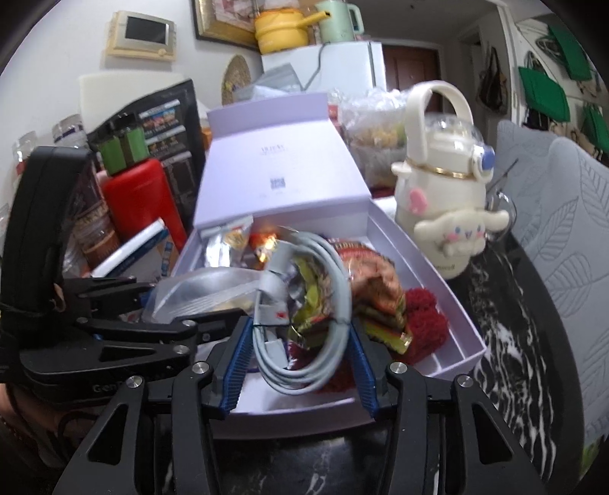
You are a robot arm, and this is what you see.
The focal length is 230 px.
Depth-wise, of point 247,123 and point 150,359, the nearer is point 150,359.
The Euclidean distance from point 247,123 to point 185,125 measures twelve centimetres.
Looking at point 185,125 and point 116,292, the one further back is point 185,125.
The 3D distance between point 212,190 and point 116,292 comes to twenty-one centimetres.
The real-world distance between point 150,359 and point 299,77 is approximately one hundred three centimetres.
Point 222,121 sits thirty-six centimetres from the camera.
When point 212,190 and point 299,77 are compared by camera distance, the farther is point 299,77.
